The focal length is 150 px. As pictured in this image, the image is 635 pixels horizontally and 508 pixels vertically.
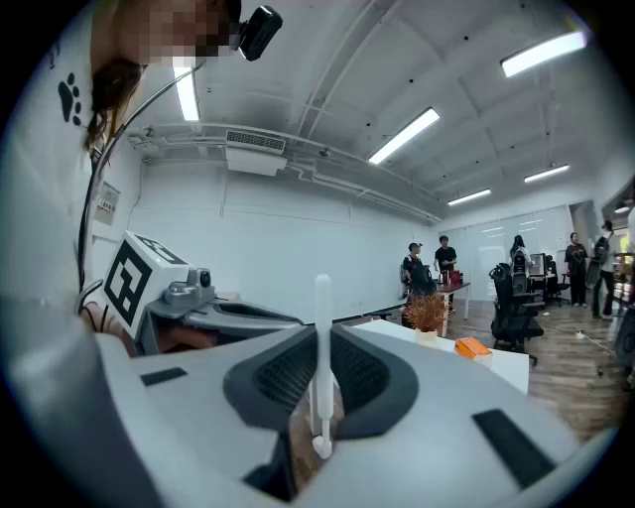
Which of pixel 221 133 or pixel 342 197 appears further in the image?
pixel 342 197

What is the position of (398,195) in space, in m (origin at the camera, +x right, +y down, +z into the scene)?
(2.194, -1.579, 3.829)

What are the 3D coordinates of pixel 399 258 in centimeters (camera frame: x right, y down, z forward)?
(218.0, 19.2, 388.4)

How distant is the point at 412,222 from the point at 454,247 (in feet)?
5.996

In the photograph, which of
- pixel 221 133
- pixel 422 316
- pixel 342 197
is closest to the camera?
pixel 422 316

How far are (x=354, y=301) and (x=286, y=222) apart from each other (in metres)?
2.199

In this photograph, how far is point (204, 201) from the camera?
7.174 feet

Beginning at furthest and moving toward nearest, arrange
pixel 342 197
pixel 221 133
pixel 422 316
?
pixel 342 197
pixel 221 133
pixel 422 316

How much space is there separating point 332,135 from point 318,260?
2.472 m

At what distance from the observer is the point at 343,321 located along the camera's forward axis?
3.021m

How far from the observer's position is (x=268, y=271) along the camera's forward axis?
2520 millimetres

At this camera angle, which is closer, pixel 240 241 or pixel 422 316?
pixel 422 316

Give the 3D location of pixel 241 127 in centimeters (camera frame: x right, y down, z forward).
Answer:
(-109.5, -171.6, 157.0)

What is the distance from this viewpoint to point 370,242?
3.490 m

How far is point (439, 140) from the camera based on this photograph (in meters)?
2.287

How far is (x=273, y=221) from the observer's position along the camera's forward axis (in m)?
2.637

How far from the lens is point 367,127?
2.225 m

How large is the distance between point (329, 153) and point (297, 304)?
2610mm

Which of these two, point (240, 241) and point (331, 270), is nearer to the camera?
point (240, 241)

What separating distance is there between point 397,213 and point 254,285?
4.135 m

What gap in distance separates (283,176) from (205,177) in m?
1.495

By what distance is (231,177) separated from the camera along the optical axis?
239.3cm

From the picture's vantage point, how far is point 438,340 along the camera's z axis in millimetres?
592
